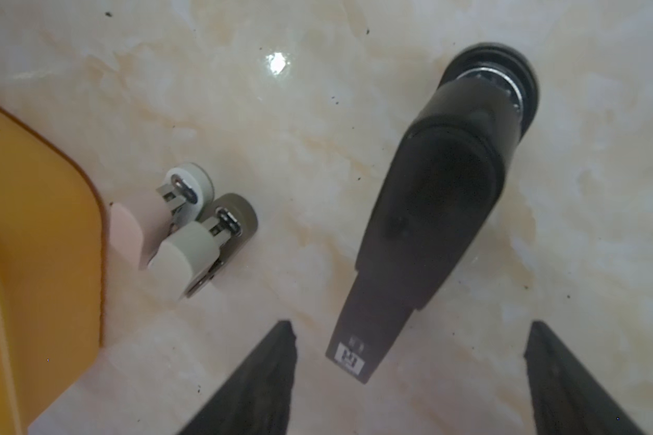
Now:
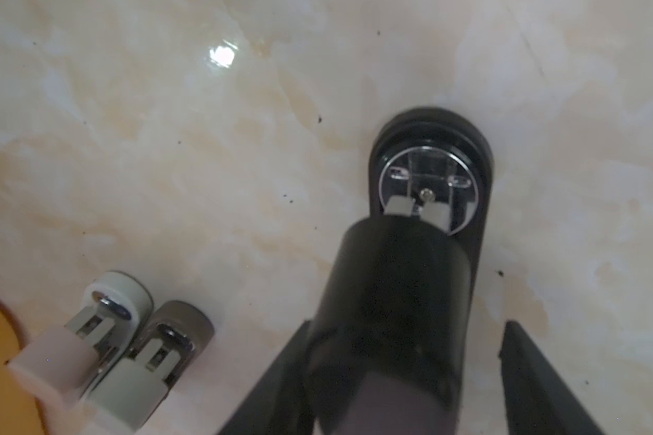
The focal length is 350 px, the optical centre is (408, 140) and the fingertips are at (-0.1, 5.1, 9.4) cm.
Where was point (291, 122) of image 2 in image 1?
[346, 33]
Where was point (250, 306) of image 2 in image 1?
[290, 201]
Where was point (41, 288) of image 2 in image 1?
[129, 176]
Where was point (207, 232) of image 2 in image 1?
[268, 129]
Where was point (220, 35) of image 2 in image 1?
out of view
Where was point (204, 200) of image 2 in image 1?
[270, 99]
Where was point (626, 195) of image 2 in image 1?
[603, 105]
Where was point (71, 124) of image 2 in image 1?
[184, 31]
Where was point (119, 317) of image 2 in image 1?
[188, 199]
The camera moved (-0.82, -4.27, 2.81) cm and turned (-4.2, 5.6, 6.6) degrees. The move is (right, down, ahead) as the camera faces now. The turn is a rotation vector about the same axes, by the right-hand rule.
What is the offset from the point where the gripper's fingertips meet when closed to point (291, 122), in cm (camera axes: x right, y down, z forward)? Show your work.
Match in image 1: (346, 33)
Lens distortion: small
Corrected for the turn = (346, 33) rotated by (4.2, -5.6, -6.6) degrees = (294, 12)
Disparity in y = 12 − 122 = -110 px
Pixels from centre = 12 − 140 = -128 px
Depth = (focal length × move down − pixels from centre × move ahead) ÷ disparity = (350 × (-4.27) − (-128) × 2.81) ÷ (-110) = (-1494.5 − (-359.68)) ÷ (-110) = -1134.82 ÷ (-110) = 10.3 cm
Right of the camera = (x − centre x) × depth ÷ focal length = (291 − 408) × 10.3 ÷ 350 = -3.4 cm
Down from the camera = (y − centre y) × depth ÷ focal length = (122 − 140) × 10.3 ÷ 350 = -0.5 cm
Offset = (right, down, depth) − fingertips = (-3.4, -0.5, 10.3) − (-0.1, 5.1, 9.4) = (-3.3, -5.6, 0.9) cm
Is that point where the fingertips would close? no
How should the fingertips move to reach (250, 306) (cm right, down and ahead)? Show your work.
Match in image 1: (290, 201)
Lens distortion: small
Corrected for the turn = (290, 201) rotated by (4.2, -5.6, -6.6) degrees = (259, 192)
Disparity in y = 192 − 306 = -114 px
Pixels from centre = 192 − 140 = 52 px
Depth = (focal length × move down − pixels from centre × move ahead) ÷ disparity = (350 × (-4.27) − 52 × 2.81) ÷ (-114) = (-1494.5 − 146.12) ÷ (-114) = -1640.62 ÷ (-114) = 14.4 cm
Right of the camera ≈ -6.5 cm
Down from the camera ≈ 6.4 cm
Offset = (right, down, depth) − fingertips = (-6.5, 6.4, 14.4) − (-0.1, 5.1, 9.4) = (-6.4, 1.3, 5.0) cm
Is that point where the fingertips would close? no
